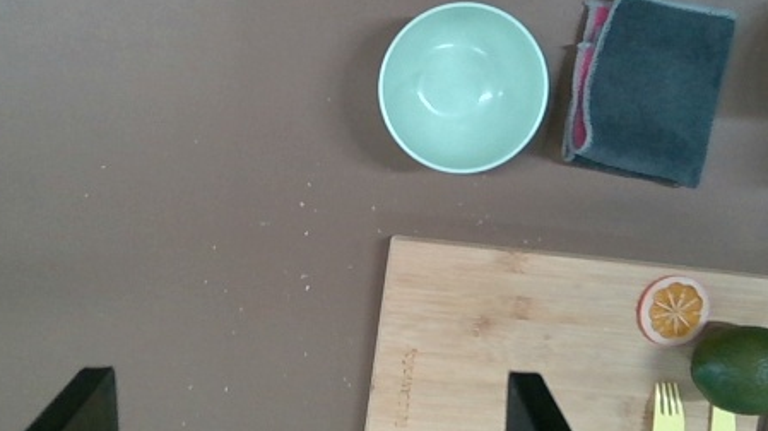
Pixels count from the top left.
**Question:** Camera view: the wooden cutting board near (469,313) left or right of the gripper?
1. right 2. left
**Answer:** 1

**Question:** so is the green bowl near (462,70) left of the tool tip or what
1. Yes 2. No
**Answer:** 2

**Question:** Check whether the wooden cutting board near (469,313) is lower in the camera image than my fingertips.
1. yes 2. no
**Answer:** 2

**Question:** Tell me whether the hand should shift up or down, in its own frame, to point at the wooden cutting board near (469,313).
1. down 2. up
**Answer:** 1

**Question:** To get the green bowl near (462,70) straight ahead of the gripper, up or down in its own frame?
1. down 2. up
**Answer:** 2

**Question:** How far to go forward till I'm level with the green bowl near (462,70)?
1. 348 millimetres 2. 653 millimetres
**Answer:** 1

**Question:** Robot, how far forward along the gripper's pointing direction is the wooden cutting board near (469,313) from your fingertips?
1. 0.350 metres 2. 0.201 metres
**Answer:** 1

